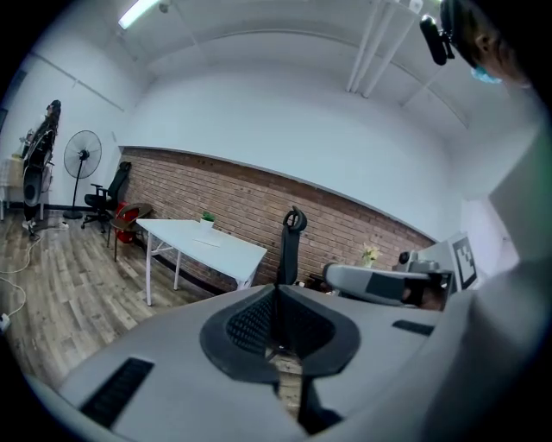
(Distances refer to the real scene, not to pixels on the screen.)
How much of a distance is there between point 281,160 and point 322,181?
41.8 cm

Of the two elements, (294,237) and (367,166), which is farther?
(367,166)

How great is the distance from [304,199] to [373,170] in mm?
766

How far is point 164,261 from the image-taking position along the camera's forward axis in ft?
4.462

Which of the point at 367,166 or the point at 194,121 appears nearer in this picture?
the point at 367,166

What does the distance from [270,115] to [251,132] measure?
0.286 m

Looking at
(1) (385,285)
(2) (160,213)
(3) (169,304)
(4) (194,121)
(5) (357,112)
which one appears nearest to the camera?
(1) (385,285)

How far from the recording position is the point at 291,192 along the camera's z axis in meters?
1.256

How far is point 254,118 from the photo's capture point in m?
1.155

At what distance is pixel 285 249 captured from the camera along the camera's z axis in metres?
0.710

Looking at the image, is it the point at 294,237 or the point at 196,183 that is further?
the point at 196,183

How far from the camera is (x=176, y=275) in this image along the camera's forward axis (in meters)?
1.075

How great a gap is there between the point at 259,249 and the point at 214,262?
51.8 cm

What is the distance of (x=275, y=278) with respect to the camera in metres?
1.257

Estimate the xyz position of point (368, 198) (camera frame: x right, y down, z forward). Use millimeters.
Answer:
(878, -204, 1088)

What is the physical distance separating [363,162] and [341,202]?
464 mm

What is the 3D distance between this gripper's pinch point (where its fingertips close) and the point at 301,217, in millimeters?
686

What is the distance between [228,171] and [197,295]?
1.380 m

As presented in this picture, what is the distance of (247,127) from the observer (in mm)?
1157

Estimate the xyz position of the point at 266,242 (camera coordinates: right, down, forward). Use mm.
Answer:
(-104, 215, 1267)

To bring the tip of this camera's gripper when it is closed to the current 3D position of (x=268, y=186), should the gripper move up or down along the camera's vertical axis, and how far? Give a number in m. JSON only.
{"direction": "up", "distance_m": 0.395}

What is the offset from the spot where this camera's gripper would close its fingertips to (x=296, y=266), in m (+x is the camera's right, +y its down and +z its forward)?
(0.154, 0.327, 0.926)

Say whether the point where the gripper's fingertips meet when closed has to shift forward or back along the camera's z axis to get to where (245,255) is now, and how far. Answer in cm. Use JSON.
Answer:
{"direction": "forward", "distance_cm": 68.8}

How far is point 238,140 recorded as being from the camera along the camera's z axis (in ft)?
3.807

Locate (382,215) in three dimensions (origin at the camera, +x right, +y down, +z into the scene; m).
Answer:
(1.151, -0.054, 1.193)

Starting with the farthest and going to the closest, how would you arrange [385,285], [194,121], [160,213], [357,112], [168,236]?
[160,213] → [194,121] → [357,112] → [168,236] → [385,285]

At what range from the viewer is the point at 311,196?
1.244 m
